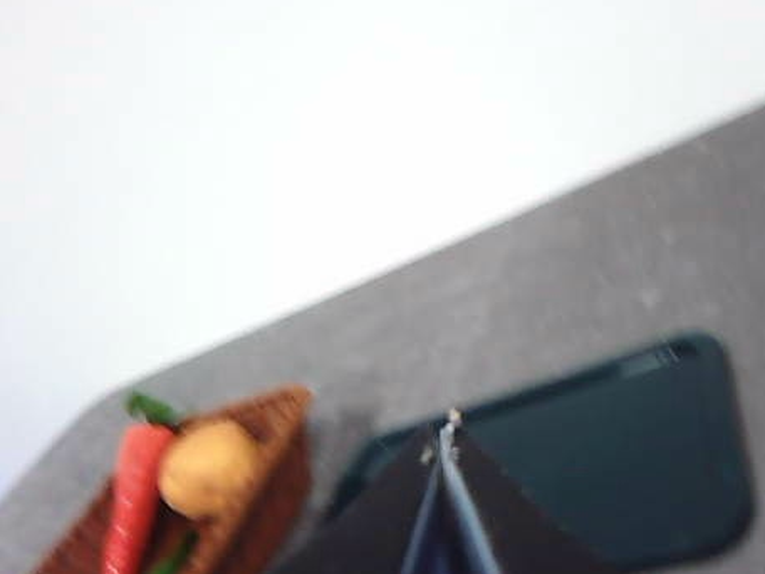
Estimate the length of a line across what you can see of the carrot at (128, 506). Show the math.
True size ≈ 3.0 cm
Opposite edges: (113, 503), (154, 512)
Size in the image = √((154 - 113)² + (512 - 503)²) = 42 px
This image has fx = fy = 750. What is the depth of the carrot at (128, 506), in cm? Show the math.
Depth = focal length · true size / size in the image = 750 · 3.0 / 42 = 53.6 cm
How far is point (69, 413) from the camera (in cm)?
111.9
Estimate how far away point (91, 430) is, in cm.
98.1
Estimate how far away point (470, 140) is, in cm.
79.0
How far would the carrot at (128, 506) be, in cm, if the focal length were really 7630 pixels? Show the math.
Depth = focal length · true size / size in the image = 7630 · 3.0 / 42 = 545.0 cm
